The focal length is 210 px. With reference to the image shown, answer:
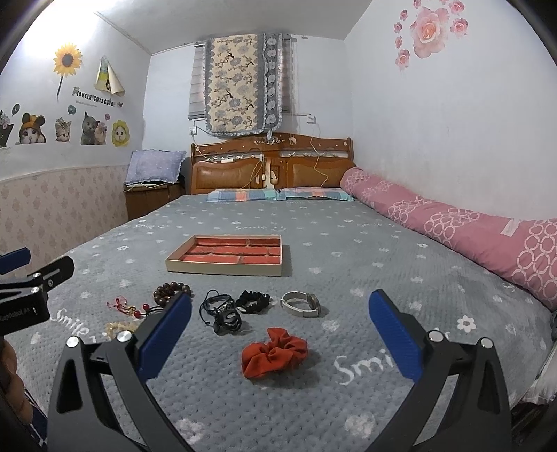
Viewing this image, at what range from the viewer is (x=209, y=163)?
7.180ft

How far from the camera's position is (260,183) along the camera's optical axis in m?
2.176

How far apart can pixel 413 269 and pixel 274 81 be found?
2.297 meters

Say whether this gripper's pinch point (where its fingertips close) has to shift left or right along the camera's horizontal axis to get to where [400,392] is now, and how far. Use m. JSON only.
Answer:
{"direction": "right", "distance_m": 0.163}

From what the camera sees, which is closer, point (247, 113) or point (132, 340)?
point (132, 340)

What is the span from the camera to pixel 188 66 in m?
1.933

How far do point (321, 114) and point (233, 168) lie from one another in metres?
1.183

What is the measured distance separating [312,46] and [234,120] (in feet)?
4.605

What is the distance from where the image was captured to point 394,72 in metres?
1.160

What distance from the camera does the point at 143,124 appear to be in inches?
82.29

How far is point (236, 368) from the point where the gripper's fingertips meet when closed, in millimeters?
221

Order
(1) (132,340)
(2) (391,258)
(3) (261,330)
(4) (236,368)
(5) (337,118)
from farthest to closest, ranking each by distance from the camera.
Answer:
(5) (337,118)
(2) (391,258)
(3) (261,330)
(4) (236,368)
(1) (132,340)

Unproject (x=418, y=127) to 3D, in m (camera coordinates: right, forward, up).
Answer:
(0.916, 1.070, 0.661)

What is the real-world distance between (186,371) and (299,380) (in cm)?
16.3

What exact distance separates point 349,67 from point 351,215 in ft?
6.637

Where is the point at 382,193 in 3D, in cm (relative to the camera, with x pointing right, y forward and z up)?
(73.7, 139.0, 24.5)

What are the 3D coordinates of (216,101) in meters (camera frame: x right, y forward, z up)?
(-0.690, 1.991, 1.397)

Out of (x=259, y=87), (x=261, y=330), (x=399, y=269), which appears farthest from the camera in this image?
(x=259, y=87)

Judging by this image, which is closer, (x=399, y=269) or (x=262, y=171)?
(x=399, y=269)

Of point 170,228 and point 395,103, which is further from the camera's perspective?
point 395,103

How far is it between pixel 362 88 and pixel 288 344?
2.348 meters

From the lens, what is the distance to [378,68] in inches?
53.50

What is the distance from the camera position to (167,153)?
79.75 inches

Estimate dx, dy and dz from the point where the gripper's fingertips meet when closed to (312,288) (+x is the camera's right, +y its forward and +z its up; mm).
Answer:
(79, 364, -108)

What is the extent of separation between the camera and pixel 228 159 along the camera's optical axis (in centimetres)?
220.7

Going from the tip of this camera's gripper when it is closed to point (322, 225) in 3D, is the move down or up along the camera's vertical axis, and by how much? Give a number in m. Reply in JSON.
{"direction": "up", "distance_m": 0.052}

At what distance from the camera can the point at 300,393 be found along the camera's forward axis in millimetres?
217
